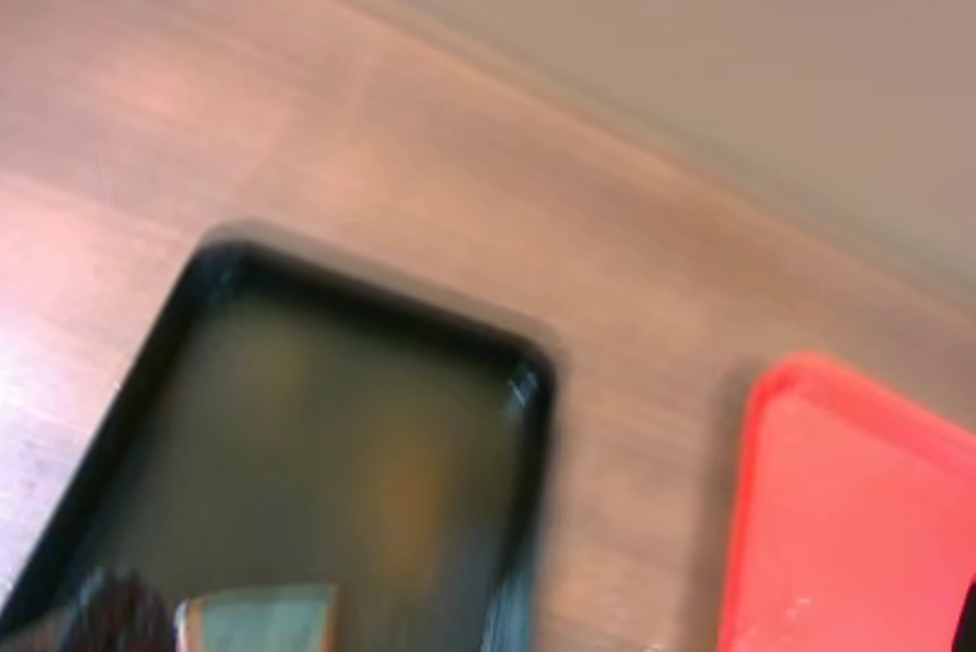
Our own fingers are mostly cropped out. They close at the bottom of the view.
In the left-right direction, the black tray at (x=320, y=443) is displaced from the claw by 11.1 cm to the left.
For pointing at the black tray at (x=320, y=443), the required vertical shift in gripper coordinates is down.
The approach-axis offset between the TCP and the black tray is 23.7 cm.
